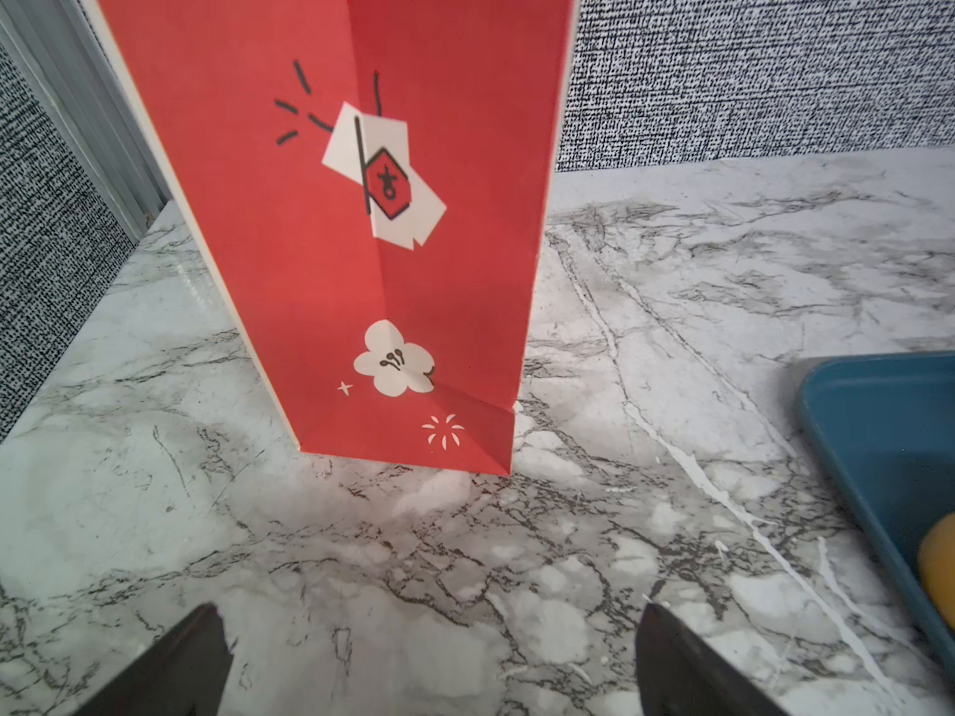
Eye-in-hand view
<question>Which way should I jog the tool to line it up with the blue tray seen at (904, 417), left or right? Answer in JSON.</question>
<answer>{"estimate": "right"}</answer>
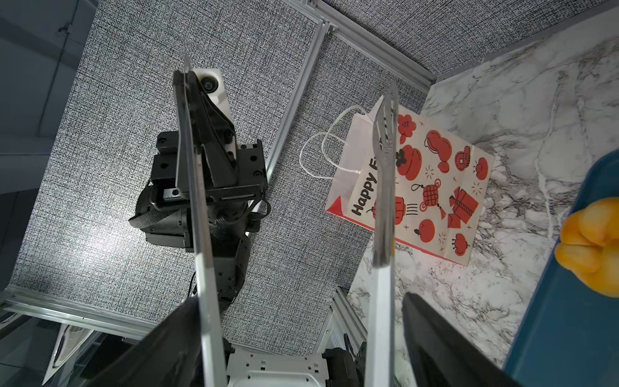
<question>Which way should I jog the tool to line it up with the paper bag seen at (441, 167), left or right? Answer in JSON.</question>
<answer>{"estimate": "right"}</answer>
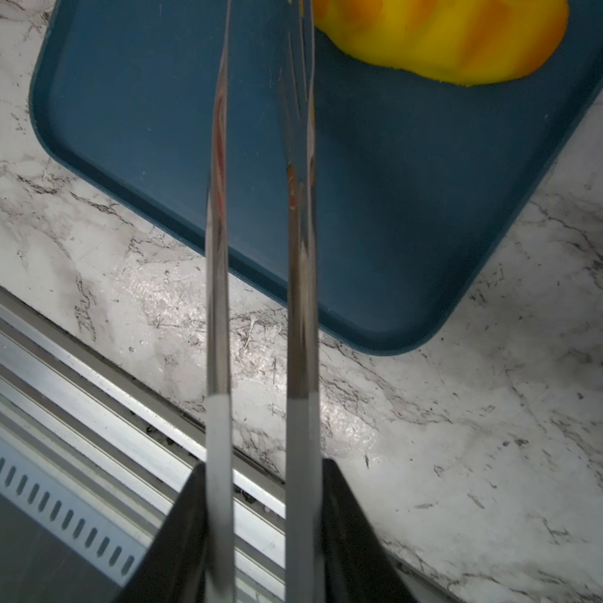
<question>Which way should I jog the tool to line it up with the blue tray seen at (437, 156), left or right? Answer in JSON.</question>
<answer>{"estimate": "right"}</answer>
